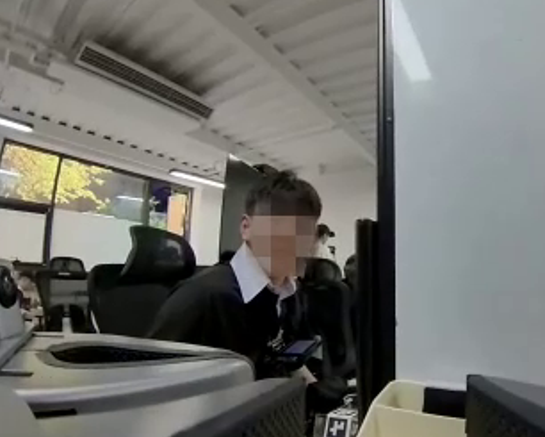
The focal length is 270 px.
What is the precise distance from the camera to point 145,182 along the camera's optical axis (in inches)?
220.36

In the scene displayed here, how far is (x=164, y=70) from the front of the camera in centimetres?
342.5

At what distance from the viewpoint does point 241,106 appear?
13.275 feet

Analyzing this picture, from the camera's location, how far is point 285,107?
392.5 cm

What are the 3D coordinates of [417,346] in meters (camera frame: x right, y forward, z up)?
(0.132, 0.217, -0.127)

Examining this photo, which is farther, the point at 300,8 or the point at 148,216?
the point at 148,216

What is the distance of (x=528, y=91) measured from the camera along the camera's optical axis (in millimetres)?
179

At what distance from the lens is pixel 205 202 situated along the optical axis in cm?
599.3

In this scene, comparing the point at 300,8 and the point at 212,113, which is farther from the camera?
the point at 212,113

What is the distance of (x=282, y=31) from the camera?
8.694ft

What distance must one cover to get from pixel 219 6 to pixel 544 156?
9.885 feet

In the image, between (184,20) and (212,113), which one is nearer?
(184,20)

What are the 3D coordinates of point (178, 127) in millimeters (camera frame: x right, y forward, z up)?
(-1463, 4251, 1346)

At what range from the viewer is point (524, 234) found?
16.7cm

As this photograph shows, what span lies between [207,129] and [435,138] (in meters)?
4.854

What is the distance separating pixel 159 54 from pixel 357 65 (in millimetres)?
2356

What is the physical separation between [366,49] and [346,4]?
642 millimetres
